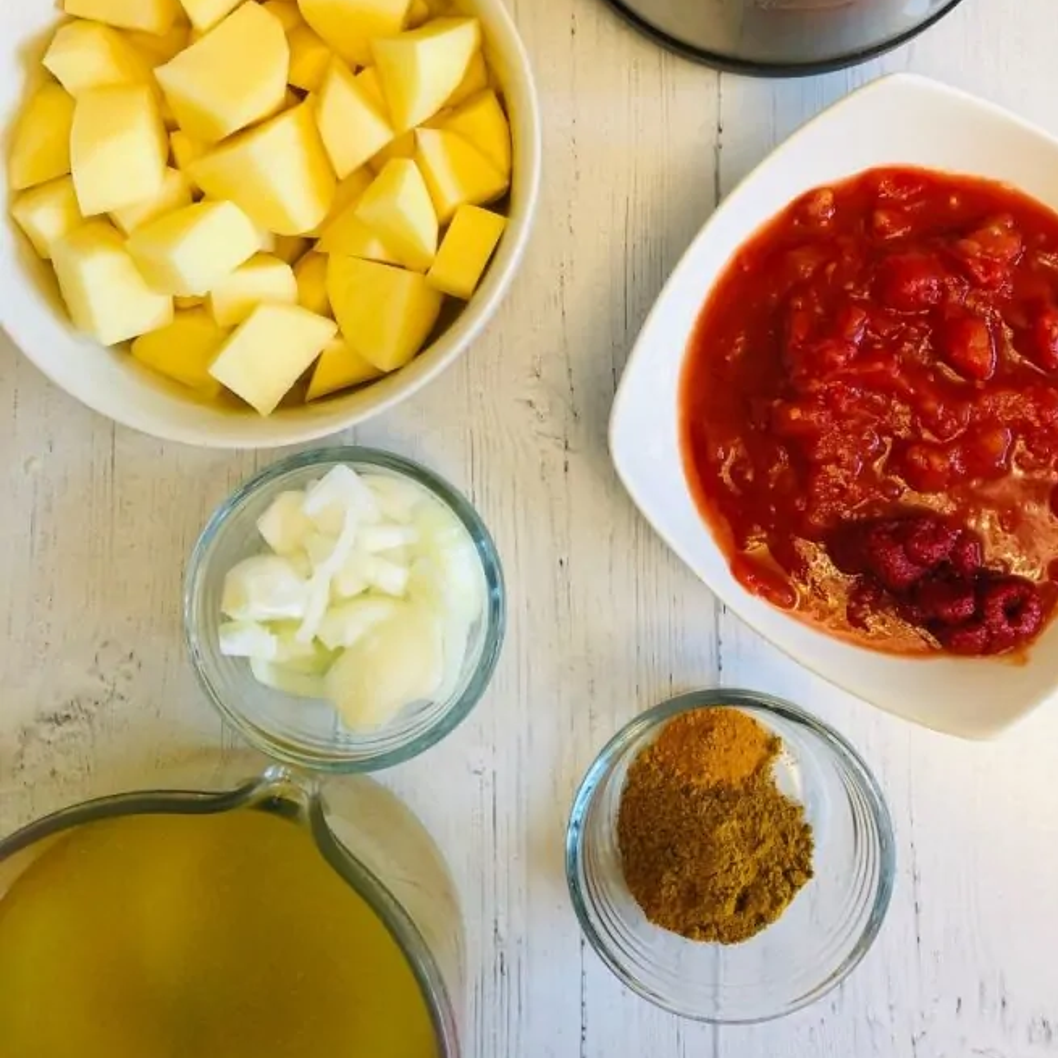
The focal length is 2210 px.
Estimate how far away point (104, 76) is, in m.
0.588
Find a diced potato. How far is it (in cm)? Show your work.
Pixel: (272, 173)
Edges: (191, 163), (335, 180)
Apparent size = sqrt((335 - 191)^2 + (180 - 163)^2) = 145 px
Physical size ≈ 3.8 cm
Depth = focal length * physical size / apparent size = 2210 * 3.8 / 145 = 57.9 cm
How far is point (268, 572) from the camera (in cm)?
59.1
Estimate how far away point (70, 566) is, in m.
0.625
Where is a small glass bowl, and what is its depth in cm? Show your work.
Pixel: (798, 931)
Edges: (582, 926), (890, 831)
Apparent size = sqrt((890 - 582)^2 + (926 - 831)^2) = 322 px
Physical size ≈ 9.1 cm
Depth = focal length * physical size / apparent size = 2210 * 9.1 / 322 = 62.5 cm
